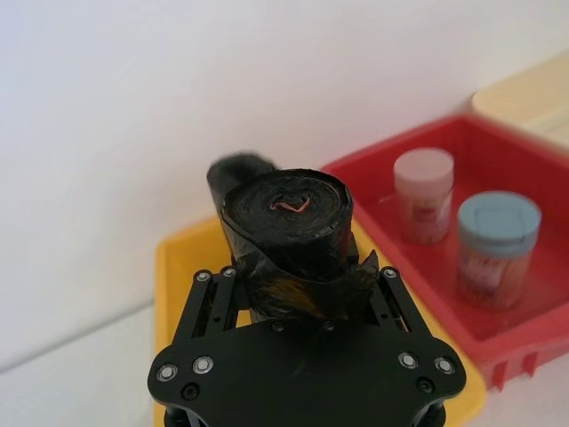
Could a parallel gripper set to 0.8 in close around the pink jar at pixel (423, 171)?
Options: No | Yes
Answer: No
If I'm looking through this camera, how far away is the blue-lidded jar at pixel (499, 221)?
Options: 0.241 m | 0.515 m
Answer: 0.241 m
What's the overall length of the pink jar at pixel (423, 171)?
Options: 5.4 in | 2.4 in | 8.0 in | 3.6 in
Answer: 3.6 in
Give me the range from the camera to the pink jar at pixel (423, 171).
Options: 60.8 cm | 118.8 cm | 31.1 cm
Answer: 31.1 cm
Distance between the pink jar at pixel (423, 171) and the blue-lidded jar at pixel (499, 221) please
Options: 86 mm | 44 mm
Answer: 86 mm
